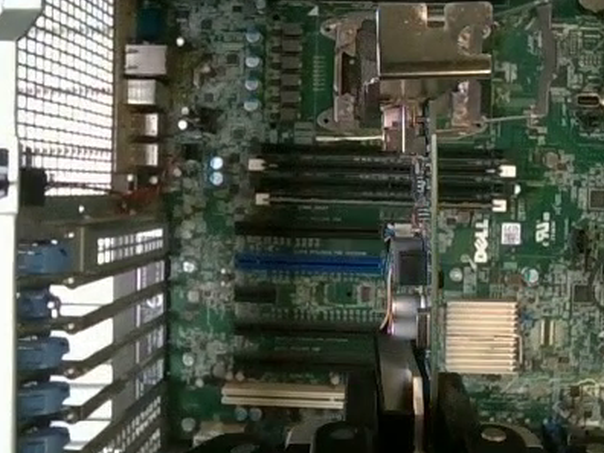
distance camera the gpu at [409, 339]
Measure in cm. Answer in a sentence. The camera sees the gpu at [409, 339] at a depth of 15.1 centimetres.
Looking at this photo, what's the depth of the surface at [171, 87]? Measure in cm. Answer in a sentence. Relative to the camera, the surface at [171, 87] sits at a depth of 37.4 centimetres.
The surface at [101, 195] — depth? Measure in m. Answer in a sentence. From the lens, the surface at [101, 195] is about 0.328 metres away.
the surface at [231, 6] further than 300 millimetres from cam Yes
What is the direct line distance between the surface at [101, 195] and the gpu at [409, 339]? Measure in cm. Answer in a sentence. In the real scene, the surface at [101, 195] and the gpu at [409, 339] are separated by 22.5 centimetres, point to point.
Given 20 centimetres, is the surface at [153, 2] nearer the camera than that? No
